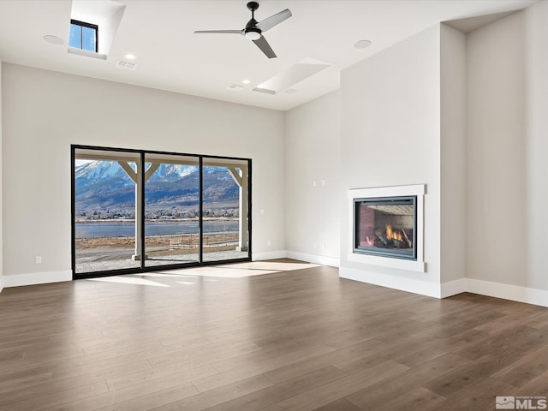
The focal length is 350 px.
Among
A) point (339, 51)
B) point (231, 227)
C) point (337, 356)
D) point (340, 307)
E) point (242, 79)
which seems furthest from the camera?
point (231, 227)

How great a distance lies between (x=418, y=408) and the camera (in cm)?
198

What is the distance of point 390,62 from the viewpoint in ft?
16.6

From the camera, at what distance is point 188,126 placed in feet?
22.9

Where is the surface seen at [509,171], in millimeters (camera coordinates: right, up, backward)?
(2887, 415, -4328)

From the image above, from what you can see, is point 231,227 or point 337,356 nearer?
point 337,356

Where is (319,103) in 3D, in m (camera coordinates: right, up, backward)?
(0.95, 2.11, -7.28)

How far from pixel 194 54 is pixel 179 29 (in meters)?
0.73

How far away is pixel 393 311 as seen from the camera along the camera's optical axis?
3.87 meters

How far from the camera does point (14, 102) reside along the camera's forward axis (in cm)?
544

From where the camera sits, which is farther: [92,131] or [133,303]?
[92,131]

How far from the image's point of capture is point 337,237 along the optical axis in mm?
6820

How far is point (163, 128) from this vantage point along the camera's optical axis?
6.72 meters

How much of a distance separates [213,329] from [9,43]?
186 inches

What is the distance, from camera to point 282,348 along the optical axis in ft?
9.30

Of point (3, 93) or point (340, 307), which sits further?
point (3, 93)

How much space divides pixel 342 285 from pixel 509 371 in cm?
282

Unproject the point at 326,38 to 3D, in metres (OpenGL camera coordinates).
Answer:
(0.71, 2.25, -4.75)

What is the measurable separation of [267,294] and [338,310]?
3.70 feet

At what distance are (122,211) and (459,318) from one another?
5.60 m

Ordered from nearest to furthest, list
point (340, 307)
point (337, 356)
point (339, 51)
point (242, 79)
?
point (337, 356) < point (340, 307) < point (339, 51) < point (242, 79)

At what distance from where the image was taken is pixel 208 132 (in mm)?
7234

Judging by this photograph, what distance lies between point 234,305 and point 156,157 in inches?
149
